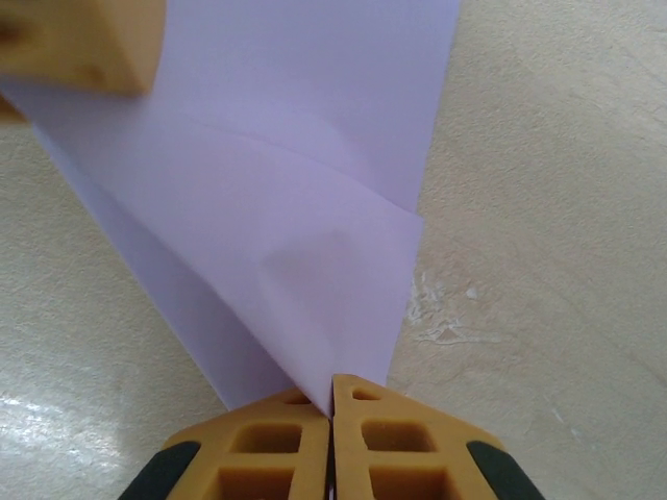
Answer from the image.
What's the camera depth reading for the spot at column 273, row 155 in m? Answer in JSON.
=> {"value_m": 0.103}
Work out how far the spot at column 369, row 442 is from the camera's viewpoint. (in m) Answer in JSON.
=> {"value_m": 0.072}
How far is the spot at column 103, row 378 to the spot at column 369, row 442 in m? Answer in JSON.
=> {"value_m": 0.066}
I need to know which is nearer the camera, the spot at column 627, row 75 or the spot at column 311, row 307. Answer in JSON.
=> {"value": "spot at column 311, row 307"}
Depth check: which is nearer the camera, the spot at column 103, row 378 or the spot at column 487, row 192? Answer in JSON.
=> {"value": "spot at column 103, row 378"}
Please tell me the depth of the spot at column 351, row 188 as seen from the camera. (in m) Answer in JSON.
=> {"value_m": 0.108}
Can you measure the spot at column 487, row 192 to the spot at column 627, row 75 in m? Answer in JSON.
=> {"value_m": 0.068}
